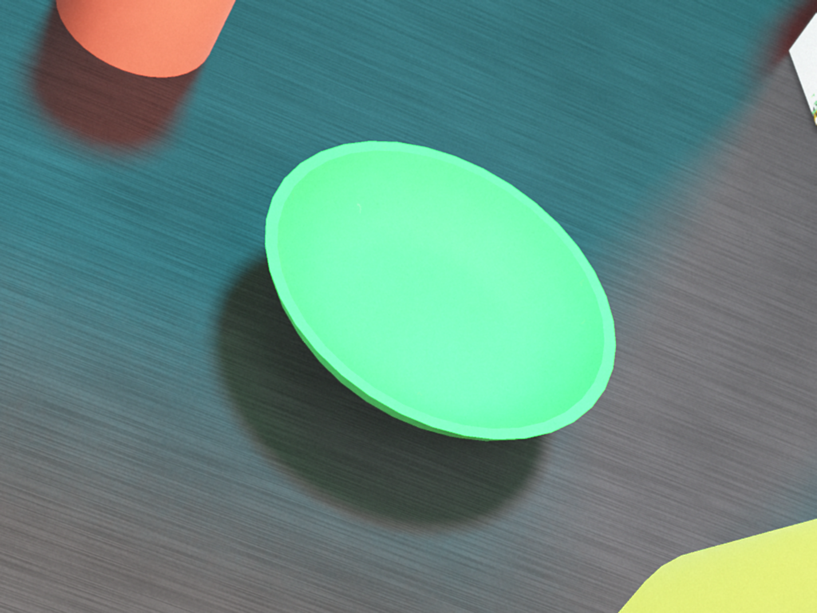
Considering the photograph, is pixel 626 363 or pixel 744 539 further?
pixel 626 363

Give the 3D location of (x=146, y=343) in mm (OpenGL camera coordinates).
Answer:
(-61, -9, -533)

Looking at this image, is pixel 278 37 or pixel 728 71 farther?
pixel 728 71

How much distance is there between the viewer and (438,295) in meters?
0.578

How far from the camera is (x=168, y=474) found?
511mm

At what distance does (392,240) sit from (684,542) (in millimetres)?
105

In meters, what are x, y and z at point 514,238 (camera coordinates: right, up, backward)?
(0.027, 0.018, -0.592)

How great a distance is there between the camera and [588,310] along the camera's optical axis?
0.579 m

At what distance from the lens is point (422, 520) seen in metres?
0.533

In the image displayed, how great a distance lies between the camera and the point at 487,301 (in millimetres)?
585

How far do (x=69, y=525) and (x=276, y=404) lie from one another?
0.220 ft

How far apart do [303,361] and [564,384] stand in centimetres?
6.5

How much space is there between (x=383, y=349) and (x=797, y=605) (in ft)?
0.768

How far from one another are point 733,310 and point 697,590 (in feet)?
0.931

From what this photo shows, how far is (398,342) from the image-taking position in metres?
0.562

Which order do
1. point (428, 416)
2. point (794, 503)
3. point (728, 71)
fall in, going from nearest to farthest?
1. point (428, 416)
2. point (794, 503)
3. point (728, 71)

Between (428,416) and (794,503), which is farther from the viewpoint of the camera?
(794,503)

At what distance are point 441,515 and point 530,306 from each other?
2.87 inches

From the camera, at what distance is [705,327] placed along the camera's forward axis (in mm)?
620

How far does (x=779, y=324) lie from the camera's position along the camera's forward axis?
0.633 m

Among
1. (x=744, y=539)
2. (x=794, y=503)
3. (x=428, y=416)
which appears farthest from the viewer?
(x=794, y=503)

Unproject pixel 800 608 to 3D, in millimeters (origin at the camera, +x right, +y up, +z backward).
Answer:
(57, -44, -335)

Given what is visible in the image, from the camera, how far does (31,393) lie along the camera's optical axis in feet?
1.673
